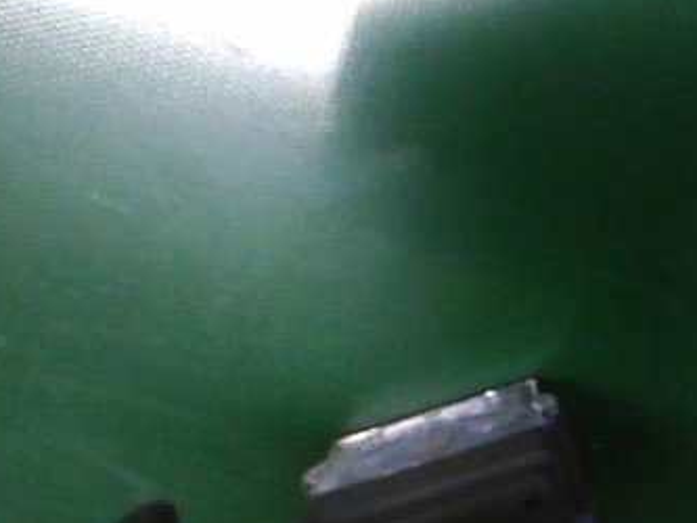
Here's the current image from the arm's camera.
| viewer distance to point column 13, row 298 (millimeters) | 151 |
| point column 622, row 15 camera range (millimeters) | 136 |
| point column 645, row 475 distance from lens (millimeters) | 146 |
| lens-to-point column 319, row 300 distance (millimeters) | 148 |
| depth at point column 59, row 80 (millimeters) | 145 |
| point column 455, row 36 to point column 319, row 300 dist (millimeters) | 42 |
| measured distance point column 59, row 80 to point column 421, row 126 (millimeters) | 49 |
